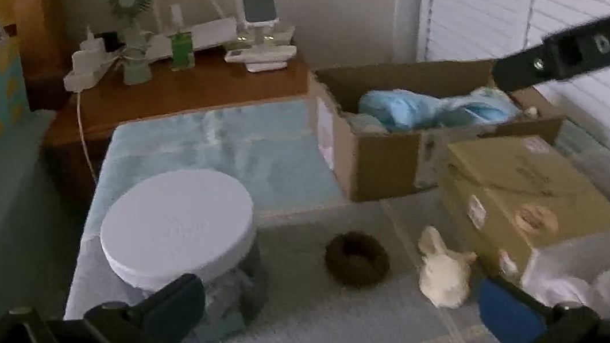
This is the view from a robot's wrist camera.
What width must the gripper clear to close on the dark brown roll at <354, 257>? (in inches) 1.8 inches
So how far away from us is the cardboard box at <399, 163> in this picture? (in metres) 0.352 metres
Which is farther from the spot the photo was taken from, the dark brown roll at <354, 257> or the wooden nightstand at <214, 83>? the wooden nightstand
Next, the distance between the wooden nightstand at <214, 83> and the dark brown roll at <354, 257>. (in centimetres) 53.7 centimetres
